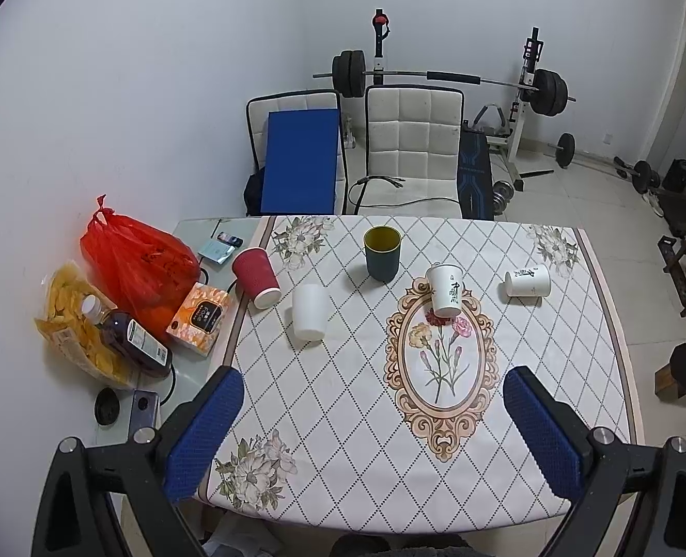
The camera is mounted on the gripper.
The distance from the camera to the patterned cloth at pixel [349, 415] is 50.5 cm.
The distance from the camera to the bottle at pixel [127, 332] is 46.2 cm.
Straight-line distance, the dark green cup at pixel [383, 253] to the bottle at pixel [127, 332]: 49.2 cm.
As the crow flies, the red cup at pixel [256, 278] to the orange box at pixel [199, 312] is 14.0 cm.
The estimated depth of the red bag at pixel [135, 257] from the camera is 54.8 cm.
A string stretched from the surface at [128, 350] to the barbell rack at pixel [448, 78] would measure 199.3 cm.
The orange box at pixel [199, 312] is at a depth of 60.0 cm.
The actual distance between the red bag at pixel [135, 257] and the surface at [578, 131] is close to 292.6 cm.
